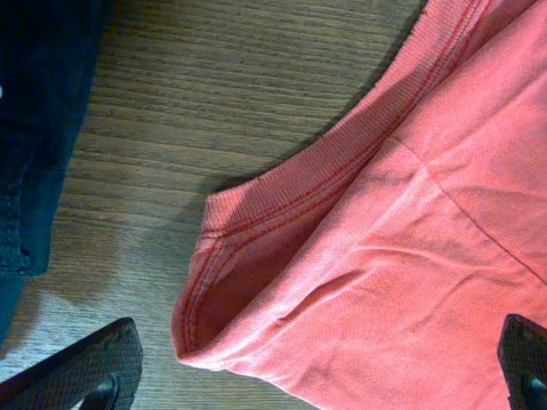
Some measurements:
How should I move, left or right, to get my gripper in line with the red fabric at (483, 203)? right
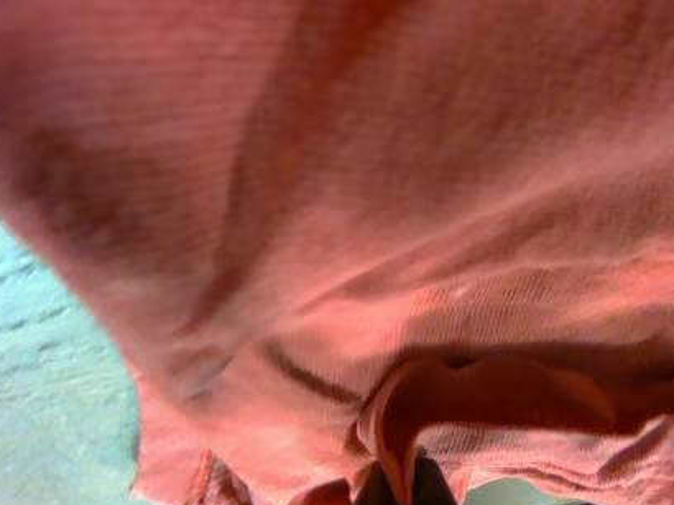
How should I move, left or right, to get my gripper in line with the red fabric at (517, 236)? right
